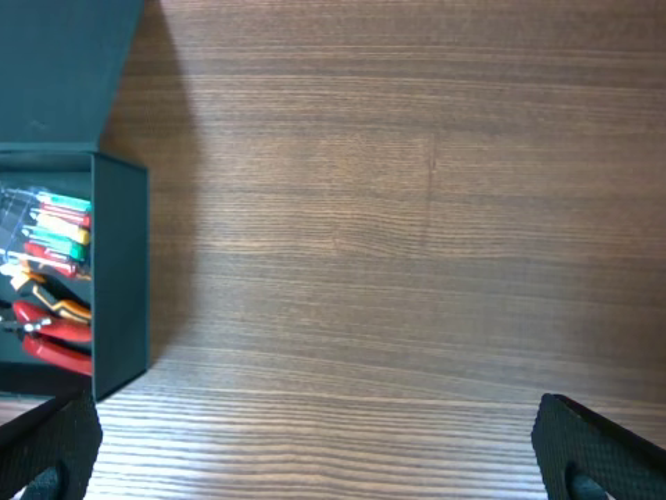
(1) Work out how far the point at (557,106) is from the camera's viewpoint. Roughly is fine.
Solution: 37 cm.
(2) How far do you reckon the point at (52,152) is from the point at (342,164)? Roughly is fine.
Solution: 22 cm.
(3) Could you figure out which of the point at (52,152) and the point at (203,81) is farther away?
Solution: The point at (203,81).
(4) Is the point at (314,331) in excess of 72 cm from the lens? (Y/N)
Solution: N.
